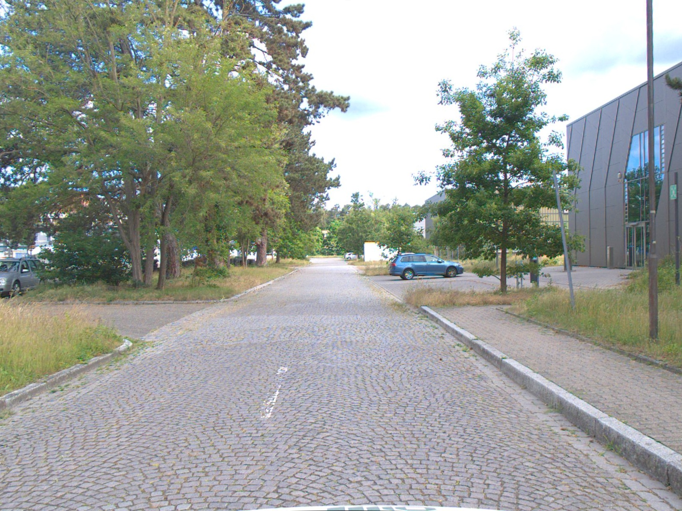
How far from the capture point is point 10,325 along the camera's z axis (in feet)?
30.7

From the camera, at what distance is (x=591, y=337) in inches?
430

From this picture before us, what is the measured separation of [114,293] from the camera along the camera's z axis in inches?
978

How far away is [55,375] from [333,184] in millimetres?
55778

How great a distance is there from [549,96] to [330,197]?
1913 inches

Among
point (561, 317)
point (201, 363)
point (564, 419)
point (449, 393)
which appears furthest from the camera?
point (561, 317)

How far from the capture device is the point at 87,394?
27.3 ft

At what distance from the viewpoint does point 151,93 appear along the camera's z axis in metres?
22.6

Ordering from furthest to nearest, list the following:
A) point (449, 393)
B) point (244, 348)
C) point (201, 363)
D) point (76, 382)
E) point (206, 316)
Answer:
point (206, 316) → point (244, 348) → point (201, 363) → point (76, 382) → point (449, 393)

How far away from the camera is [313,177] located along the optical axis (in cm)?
5648

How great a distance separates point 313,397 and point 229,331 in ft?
23.4

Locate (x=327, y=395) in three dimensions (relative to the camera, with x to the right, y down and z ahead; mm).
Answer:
(-143, 1443, 7444)

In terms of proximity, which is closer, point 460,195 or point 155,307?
point 460,195

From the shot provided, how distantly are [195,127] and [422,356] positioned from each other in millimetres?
13164

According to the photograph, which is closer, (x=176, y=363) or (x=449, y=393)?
(x=449, y=393)

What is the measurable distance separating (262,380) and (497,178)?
13.3m

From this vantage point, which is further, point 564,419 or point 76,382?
point 76,382

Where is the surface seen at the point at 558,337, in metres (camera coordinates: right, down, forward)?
(3.65, 1.30, 11.55)

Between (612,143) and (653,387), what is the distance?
38.5 meters

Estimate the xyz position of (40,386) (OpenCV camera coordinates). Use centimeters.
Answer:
(-377, 157, 865)

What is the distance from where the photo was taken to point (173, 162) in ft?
81.5

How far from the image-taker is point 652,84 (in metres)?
9.45

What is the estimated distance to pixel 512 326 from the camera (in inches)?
526
